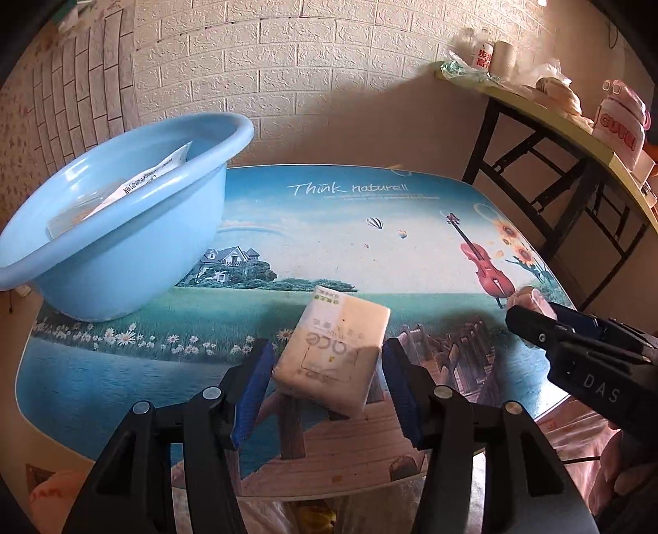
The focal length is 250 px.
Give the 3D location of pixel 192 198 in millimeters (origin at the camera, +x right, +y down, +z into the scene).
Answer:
(-75, -44, 120)

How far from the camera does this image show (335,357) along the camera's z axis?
104mm

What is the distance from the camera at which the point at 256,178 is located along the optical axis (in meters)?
0.293

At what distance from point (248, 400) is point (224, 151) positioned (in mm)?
116

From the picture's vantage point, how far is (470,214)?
28.6 centimetres

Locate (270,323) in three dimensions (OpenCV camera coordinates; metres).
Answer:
(-0.037, 0.028, 0.155)

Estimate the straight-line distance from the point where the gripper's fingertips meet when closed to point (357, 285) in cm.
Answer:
6.4

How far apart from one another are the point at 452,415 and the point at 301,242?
176 mm

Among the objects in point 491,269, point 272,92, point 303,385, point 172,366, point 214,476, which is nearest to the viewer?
point 214,476

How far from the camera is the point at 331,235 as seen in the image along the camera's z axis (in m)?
0.221

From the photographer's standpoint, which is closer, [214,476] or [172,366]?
[214,476]

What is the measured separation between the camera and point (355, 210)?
0.253 metres

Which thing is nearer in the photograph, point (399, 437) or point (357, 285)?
point (399, 437)

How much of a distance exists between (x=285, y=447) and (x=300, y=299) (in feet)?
0.316

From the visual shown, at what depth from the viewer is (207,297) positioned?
16.4 centimetres

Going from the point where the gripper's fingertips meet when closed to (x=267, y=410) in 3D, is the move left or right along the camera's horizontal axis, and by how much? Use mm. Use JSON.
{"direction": "left", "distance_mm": 32}

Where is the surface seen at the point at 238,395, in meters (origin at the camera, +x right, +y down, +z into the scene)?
(-0.029, 0.037, 0.071)

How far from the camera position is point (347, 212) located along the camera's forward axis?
0.250 m

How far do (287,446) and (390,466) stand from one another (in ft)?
0.176

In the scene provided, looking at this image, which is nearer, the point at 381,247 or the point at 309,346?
the point at 309,346

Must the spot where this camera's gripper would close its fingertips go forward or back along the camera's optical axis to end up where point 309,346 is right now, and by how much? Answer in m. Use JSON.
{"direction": "back", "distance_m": 0.025}

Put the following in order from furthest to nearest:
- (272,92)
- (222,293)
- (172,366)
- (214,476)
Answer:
(272,92) → (222,293) → (172,366) → (214,476)

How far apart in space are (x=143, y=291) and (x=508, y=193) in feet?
2.443

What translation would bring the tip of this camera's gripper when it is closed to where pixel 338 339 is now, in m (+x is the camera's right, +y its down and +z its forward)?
(0.005, -0.008, -0.021)

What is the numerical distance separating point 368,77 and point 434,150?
33.0 centimetres

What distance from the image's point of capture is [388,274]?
19.5 centimetres

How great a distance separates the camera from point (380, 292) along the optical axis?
0.180 meters
